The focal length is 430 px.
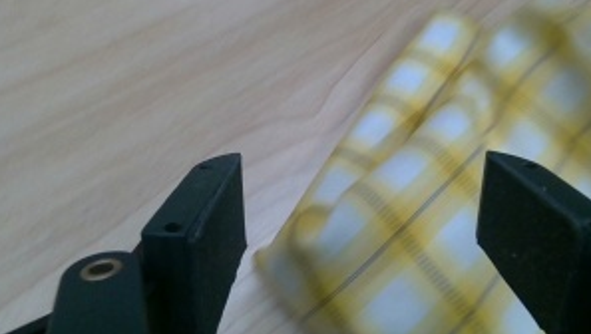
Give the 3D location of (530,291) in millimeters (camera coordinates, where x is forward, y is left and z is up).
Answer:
(80, -45, -24)

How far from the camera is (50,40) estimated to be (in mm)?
200

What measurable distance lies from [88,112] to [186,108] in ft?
0.132

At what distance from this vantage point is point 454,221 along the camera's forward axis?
136 millimetres

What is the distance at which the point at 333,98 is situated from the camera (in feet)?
0.643

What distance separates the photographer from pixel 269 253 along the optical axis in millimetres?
144

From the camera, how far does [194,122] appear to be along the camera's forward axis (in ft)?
0.613

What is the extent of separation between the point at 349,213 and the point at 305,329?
49 millimetres

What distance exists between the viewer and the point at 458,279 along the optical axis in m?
0.131

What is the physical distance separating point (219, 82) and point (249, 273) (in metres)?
0.086

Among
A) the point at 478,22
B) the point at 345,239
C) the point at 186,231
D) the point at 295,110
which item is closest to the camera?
the point at 186,231

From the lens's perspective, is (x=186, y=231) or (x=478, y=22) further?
(x=478, y=22)

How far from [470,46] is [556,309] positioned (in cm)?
14.2

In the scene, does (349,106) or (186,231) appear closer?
(186,231)

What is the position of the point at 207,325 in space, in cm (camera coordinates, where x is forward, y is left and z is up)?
(7.6, 1.5, -2.8)

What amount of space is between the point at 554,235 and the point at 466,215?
6.6cm

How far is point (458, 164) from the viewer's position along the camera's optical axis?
144mm

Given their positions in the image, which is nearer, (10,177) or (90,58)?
(10,177)

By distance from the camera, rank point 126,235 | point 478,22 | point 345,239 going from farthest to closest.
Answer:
1. point 478,22
2. point 126,235
3. point 345,239

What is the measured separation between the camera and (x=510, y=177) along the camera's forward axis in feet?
0.288

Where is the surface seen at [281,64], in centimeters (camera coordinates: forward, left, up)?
(20.2, 0.6, 4.8)

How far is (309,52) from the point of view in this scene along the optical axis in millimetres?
206

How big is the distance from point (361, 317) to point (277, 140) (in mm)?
85
